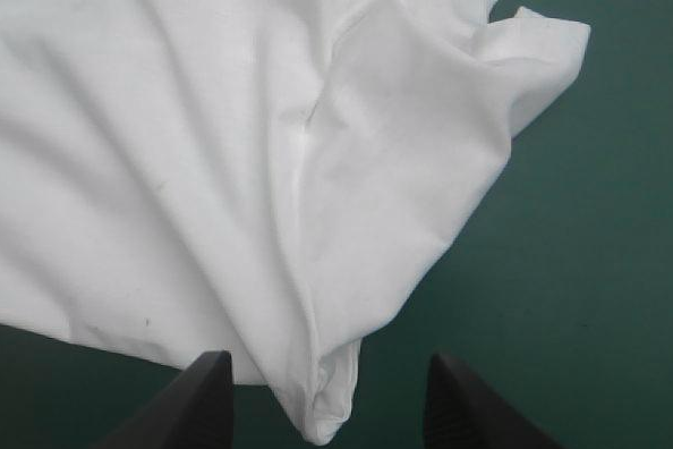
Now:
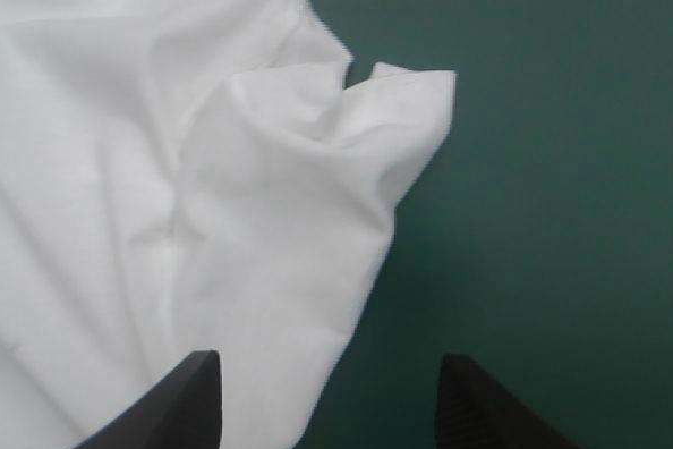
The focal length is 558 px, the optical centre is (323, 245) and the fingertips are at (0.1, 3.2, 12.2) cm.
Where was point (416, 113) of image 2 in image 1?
[553, 54]
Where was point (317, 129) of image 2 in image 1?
[468, 46]
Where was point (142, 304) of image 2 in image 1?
[280, 172]
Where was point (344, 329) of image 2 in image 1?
[446, 236]
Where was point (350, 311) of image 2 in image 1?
[455, 220]
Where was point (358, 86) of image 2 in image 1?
[502, 22]
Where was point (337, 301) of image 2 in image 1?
[445, 209]
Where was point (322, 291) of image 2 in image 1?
[434, 198]
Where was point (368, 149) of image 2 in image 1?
[510, 72]
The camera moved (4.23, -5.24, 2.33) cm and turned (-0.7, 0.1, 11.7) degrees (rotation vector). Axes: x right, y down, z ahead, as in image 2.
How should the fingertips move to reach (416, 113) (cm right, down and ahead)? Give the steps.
In image 1: (553, 54)
Lens distortion: small
Without the rotation = (553, 54) rotated by (0.7, -0.1, -11.7) degrees = (509, 4)
Parallax in y = 4 - 113 = -109 px
Pixels from centre = 4 - 245 = -241 px
Depth = (focal length * move down - pixels from centre * move ahead) / parallax = (558 * (-5.24) - (-241) * 2.33) / (-109) = (-2923.92 - (-561.53)) / (-109) = -2362.39 / (-109) = 21.7 cm
Right of the camera = (x - centre x) * depth / focal length = (416 - 323) * 21.7 / 558 = 3.6 cm
Down from the camera = (y - centre y) * depth / focal length = (113 - 245) * 21.7 / 558 = -5.1 cm
From the fingertips = (right, down, depth) - fingertips = (3.6, -5.1, 21.7) - (0.1, 3.2, 12.2) = (3.5, -8.3, 9.5) cm
Between the fingers? no
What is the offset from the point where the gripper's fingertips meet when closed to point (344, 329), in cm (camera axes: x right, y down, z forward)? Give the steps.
In image 1: (446, 236)
Lens distortion: small
Without the rotation = (446, 236) rotated by (0.7, -0.1, -11.7) degrees = (440, 205)
Parallax in y = 205 - 329 = -124 px
Pixels from centre = 205 - 245 = -40 px
Depth = (focal length * move down - pixels from centre * move ahead) / parallax = (558 * (-5.24) - (-40) * 2.33) / (-124) = (-2923.92 - (-93.2)) / (-124) = -2830.72 / (-124) = 22.8 cm
Right of the camera = (x - centre x) * depth / focal length = (344 - 323) * 22.8 / 558 = 0.9 cm
Down from the camera = (y - centre y) * depth / focal length = (329 - 245) * 22.8 / 558 = 3.4 cm
From the fingertips = (right, down, depth) - fingertips = (0.9, 3.4, 22.8) - (0.1, 3.2, 12.2) = (0.8, 0.2, 10.6) cm
Between the fingers? no
